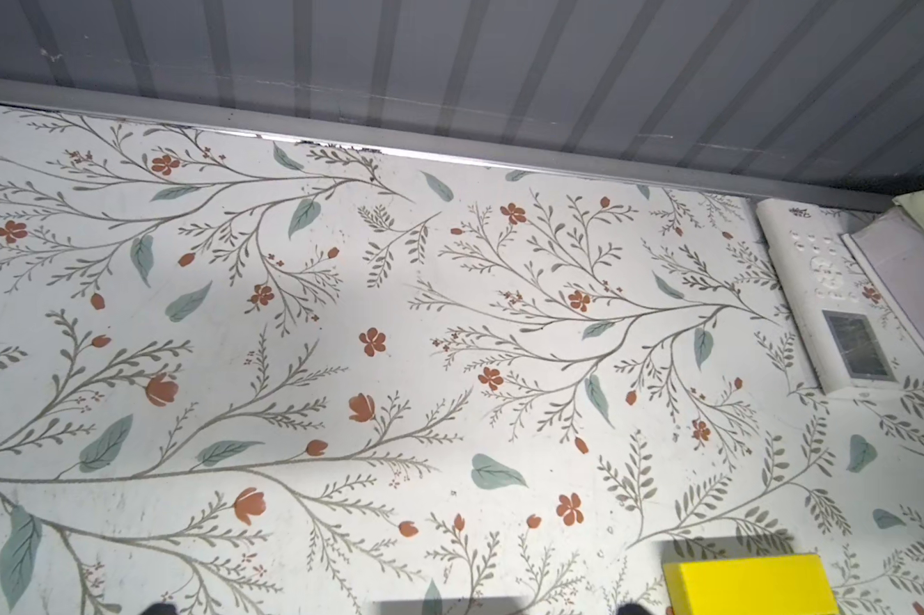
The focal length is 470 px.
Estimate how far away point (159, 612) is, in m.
0.090
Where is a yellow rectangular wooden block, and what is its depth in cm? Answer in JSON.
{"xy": [725, 592], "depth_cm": 24.5}
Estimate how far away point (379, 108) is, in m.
0.370
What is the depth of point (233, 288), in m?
0.278
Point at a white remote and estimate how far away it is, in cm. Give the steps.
Position in the image: (833, 296)
Edge pixels: (802, 204), (865, 398)
Apparent span = √((865 − 802)² + (398 − 204)²) = 204 px
Real span ≈ 15.2 cm
Distance = focal length × real span ÷ apparent span = 470 × 15.2 ÷ 204 = 35.0 cm
